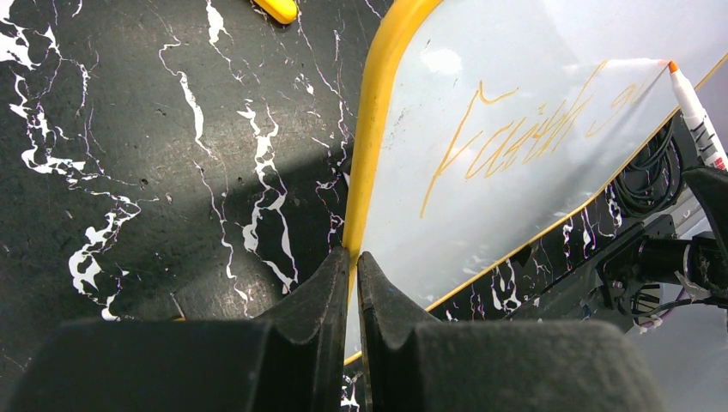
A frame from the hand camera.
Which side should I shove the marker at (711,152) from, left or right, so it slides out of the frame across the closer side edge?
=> Left
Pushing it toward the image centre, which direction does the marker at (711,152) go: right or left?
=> Left
